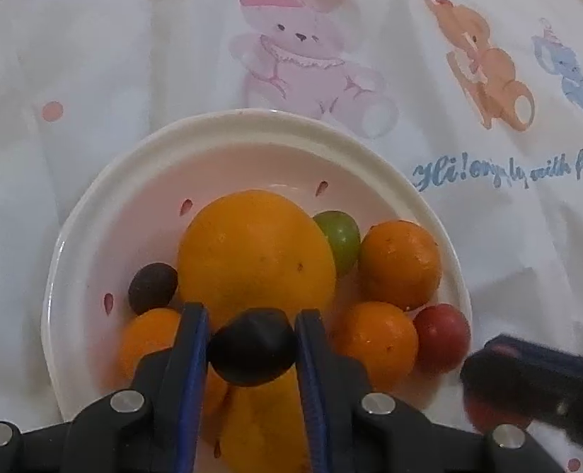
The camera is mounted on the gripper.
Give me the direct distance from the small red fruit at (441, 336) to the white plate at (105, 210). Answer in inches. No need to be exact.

6 in

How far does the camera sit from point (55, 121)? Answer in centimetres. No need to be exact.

17 cm

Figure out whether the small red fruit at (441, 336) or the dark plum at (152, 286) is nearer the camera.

the dark plum

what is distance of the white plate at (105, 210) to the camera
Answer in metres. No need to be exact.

0.16 m

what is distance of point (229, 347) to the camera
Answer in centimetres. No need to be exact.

11 cm

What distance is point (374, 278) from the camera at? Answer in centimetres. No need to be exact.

19 cm

